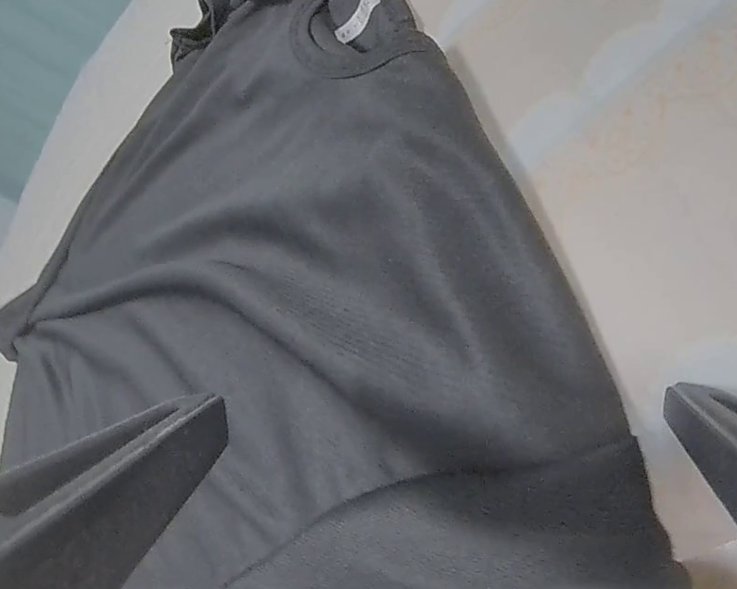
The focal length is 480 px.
How far does the camera sit from the spot at 236,500?
Depth: 16.6 centimetres.
I want the depth gap: how far behind the spot at 658,219 is the spot at 383,124?
Looks like 6.7 centimetres.
How far is the spot at 659,121 away from the spot at 383,124?
Approximately 9.4 centimetres.
Tell me the distance from the camera to the spot at 659,121.
It's 9.6 centimetres away.
How far from the camera would you say the spot at 343,322 is?
15.0 centimetres from the camera.
How much distance separates the camera from the spot at 3,269?
94.0 centimetres from the camera.
Depth of the spot at 89,45 from the viewer?
Roughly 165.2 centimetres.
